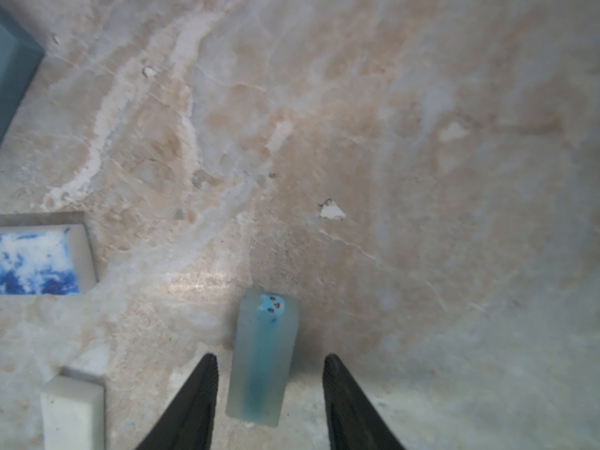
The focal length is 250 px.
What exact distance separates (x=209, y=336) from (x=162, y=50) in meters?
0.10

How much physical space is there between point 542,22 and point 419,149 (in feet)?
0.14

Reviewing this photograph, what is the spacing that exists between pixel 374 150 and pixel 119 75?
0.09 metres

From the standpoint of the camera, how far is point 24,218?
90 millimetres

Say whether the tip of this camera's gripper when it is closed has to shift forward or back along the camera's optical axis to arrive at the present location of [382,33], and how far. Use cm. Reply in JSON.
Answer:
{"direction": "back", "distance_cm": 1.7}

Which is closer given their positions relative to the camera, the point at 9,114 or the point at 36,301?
the point at 9,114

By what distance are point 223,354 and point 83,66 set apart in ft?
0.37

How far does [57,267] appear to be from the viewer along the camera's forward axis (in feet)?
0.28

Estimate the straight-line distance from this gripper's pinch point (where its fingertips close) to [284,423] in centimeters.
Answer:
3.7

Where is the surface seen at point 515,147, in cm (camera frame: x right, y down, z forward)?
(6.6, -2.2, 8.6)

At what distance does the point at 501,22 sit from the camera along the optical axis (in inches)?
3.06

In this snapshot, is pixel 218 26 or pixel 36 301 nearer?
pixel 218 26

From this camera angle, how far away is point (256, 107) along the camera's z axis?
82 mm

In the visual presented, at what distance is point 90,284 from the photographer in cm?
9.3

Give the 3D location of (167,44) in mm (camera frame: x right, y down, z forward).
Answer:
(-43, -54, 77)

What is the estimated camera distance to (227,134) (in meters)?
0.08

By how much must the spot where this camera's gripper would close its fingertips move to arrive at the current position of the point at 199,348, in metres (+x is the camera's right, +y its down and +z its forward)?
(-0.033, -0.001, 0.009)

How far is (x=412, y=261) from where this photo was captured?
0.310 ft

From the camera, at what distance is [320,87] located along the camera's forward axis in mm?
81

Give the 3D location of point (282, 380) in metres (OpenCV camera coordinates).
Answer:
(-0.007, 0.053, 0.092)

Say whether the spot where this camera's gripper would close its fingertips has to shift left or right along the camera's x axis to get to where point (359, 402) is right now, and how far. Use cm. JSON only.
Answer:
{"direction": "right", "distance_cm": 2.6}

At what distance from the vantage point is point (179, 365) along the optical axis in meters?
0.11

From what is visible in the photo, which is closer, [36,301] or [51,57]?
[51,57]

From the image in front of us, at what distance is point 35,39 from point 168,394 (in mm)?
138
